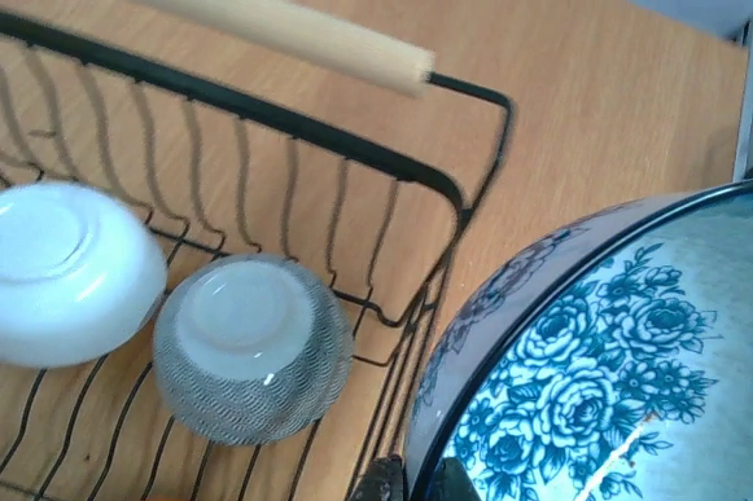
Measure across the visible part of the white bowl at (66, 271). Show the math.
Real span ≈ 10.1 cm
Edge pixels: (83, 185), (83, 363)
Span in the image = 363 - 185 = 178 px
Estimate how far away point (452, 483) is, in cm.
7.8
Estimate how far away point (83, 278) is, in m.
0.265
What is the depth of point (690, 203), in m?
0.077
